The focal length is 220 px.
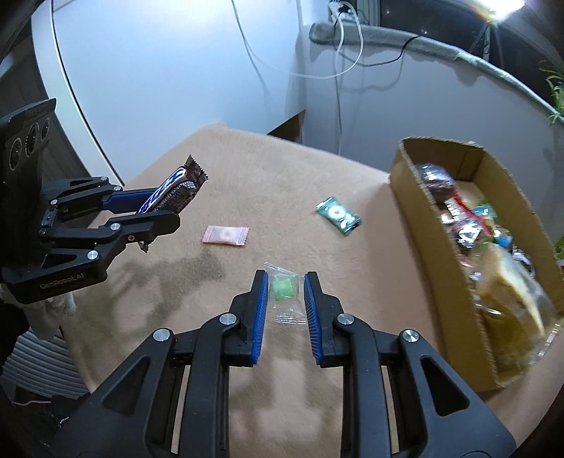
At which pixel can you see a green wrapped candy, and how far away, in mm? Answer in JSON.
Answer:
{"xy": [337, 215], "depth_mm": 220}

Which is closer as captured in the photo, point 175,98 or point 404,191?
point 404,191

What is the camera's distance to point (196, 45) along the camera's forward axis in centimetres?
29.6

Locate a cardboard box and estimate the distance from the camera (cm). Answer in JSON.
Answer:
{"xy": [416, 197], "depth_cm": 17.4}

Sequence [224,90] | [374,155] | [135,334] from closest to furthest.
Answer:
[135,334] → [224,90] → [374,155]

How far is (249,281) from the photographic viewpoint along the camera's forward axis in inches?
7.47

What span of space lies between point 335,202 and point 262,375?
0.184 meters

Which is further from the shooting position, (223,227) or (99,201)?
(223,227)

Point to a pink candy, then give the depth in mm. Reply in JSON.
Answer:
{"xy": [226, 235], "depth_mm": 221}

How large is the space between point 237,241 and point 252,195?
0.066 metres

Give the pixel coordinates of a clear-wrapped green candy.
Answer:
(282, 289)

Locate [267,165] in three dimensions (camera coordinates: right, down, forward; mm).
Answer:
(-22, -78, 291)

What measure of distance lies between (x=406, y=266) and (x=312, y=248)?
0.094 meters

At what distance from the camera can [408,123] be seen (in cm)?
51.0

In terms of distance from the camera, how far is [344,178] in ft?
0.857

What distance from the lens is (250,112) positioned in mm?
511

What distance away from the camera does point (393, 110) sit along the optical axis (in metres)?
0.514

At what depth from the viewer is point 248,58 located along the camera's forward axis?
1.349 feet

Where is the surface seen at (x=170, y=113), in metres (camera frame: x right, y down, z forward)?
(-0.218, -0.211, 0.340)

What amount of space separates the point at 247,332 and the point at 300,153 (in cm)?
27.0

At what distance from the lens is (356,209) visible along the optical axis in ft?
0.750
